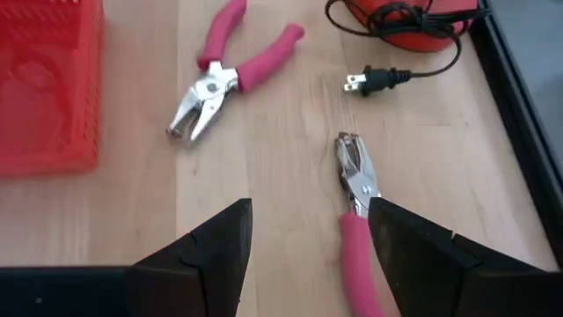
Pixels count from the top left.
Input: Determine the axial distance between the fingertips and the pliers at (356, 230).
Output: about 0.06 m
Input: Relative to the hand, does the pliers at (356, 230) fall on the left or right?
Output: right
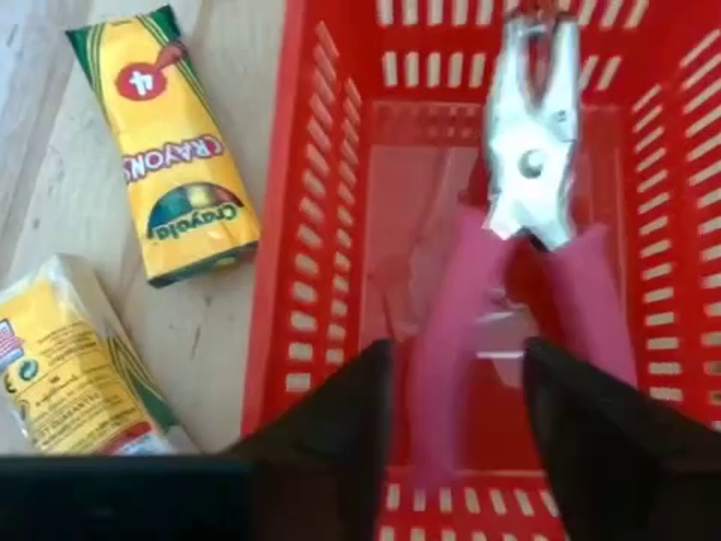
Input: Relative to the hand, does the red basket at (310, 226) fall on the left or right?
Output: left
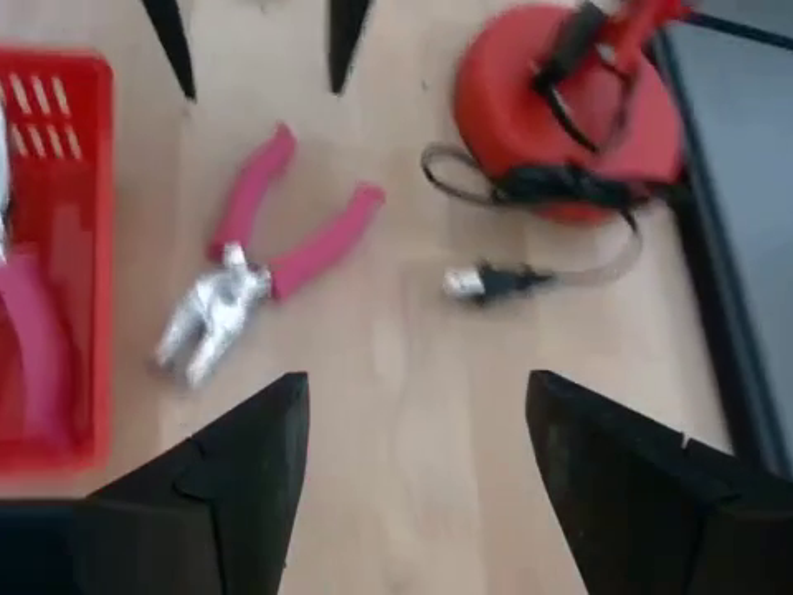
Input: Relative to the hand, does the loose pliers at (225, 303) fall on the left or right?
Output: left
